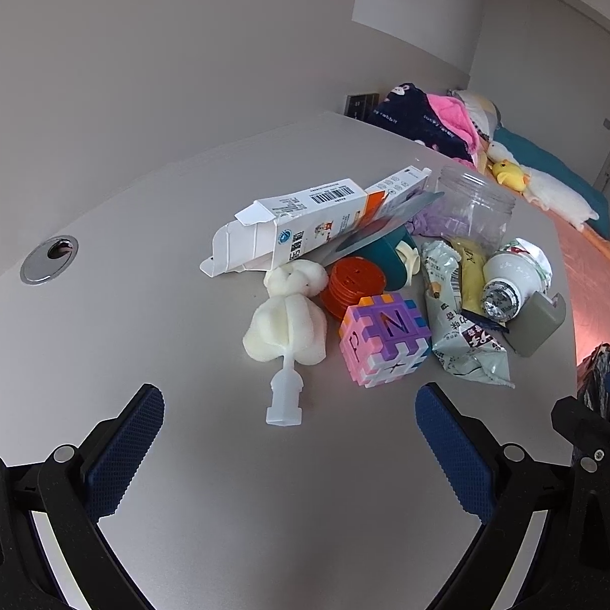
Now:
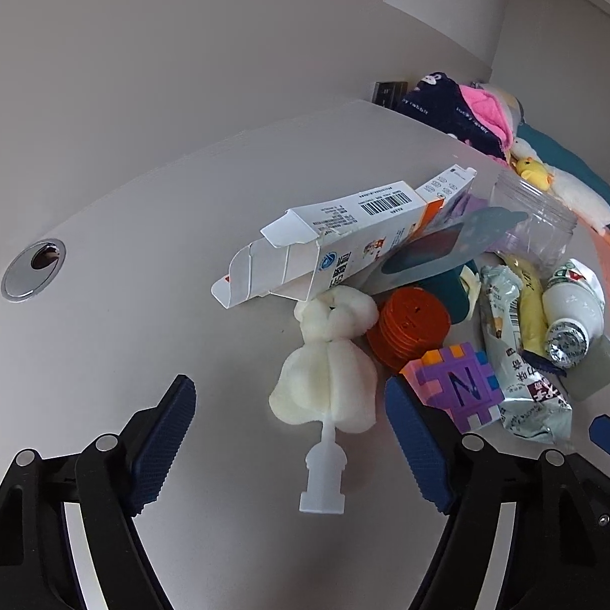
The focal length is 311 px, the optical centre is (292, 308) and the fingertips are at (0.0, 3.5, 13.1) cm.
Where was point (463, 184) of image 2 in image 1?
[415, 181]
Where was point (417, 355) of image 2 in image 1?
[355, 303]
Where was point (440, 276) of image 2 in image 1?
[373, 245]
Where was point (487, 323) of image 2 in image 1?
[427, 289]
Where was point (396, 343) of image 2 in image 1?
[340, 296]
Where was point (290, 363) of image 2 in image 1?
[258, 310]
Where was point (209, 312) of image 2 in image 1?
[197, 284]
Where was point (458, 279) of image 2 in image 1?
[394, 250]
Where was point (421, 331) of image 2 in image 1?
[360, 287]
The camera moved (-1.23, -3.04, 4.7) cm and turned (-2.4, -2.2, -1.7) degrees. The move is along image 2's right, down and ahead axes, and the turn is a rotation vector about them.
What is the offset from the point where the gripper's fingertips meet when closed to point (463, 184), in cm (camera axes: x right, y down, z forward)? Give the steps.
In image 1: (415, 181)
Lens distortion: too large to triangulate
Estimated depth ≈ 25.6 cm
Right of the camera ≈ 16.9 cm
Down from the camera ≈ -12.3 cm
From the fingertips = (right, down, depth) − fingertips = (16.9, -12.3, 25.6) − (0.0, 3.5, 13.1) = (16.9, -15.8, 12.5) cm
Between the fingers? no
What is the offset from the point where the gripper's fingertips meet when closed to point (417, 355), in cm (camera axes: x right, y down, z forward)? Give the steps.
In image 1: (355, 303)
Lens distortion: small
Without the rotation = (355, 303) rotated by (2.4, 2.2, 1.7) degrees = (368, 292)
Disparity in y = 292 − 355 = -63 px
Pixels from centre = 292 − 308 = -16 px
Depth = (focal length × move down − pixels from centre × move ahead) ÷ disparity = (311 × (-3.04) − (-16) × 4.7) ÷ (-63) = (-945.44 − (-75.2)) ÷ (-63) = -870.24 ÷ (-63) = 13.8 cm
Right of the camera ≈ 6.0 cm
Down from the camera ≈ 2.3 cm
From the fingertips = (right, down, depth) − fingertips = (6.0, 2.3, 13.8) − (0.0, 3.5, 13.1) = (6.0, -1.2, 0.7) cm
Between the fingers? no
